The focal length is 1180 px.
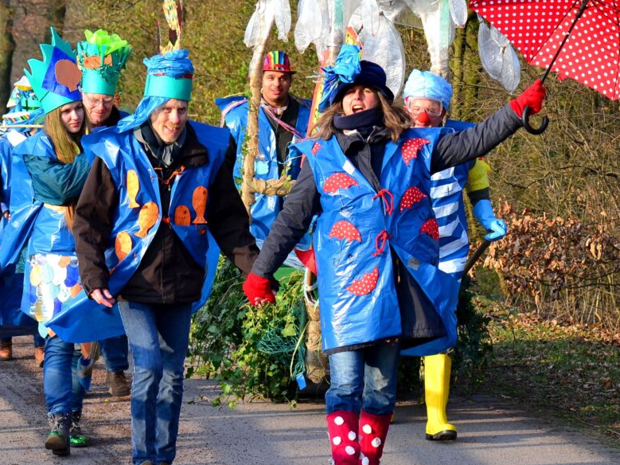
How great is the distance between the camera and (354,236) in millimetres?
4880

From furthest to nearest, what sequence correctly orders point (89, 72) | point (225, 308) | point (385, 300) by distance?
point (225, 308) > point (89, 72) > point (385, 300)

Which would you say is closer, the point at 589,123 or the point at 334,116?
the point at 334,116

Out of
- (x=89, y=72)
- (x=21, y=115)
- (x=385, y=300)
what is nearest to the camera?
(x=385, y=300)

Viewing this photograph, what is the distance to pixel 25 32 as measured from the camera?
93.2 feet

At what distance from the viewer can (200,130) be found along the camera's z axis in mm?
5267

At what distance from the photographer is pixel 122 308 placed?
508 cm

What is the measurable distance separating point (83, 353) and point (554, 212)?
499 cm

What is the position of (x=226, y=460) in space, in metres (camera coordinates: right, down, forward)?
(-0.41, 1.11, 5.74)

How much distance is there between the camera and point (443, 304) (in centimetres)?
497

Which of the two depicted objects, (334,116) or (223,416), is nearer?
(334,116)

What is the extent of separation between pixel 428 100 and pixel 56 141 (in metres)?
1.94

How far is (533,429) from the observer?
656cm

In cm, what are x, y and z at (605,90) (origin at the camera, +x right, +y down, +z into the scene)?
(124, -60, 499)

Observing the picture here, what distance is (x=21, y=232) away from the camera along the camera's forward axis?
624 centimetres

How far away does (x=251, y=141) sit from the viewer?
7669 mm

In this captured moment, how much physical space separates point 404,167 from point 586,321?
19.1 feet

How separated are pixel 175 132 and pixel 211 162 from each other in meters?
0.22

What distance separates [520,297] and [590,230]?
1.92 m

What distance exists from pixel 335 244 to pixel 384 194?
0.95ft

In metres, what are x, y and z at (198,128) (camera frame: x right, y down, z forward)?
(-0.50, -0.47, 5.28)

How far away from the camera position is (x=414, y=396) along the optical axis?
719 cm

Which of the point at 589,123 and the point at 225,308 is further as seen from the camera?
the point at 589,123
